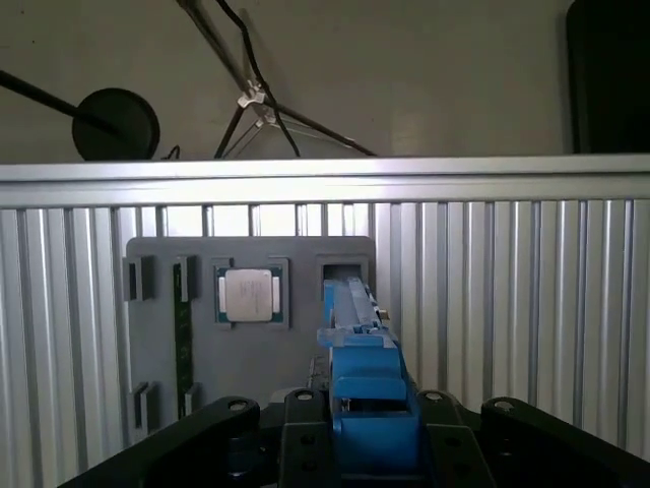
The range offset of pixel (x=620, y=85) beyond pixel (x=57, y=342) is 73.4 cm.
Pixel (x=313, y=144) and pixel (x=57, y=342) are 92.4 cm apart.
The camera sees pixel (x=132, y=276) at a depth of 31.6 cm.
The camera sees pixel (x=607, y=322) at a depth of 35.0 cm.
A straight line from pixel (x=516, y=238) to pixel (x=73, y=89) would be 129.7 cm long.
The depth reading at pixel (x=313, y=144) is 116.0 cm.
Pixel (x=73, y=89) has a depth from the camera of 116.3 cm.
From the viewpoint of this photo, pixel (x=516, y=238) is 35.0 cm away.
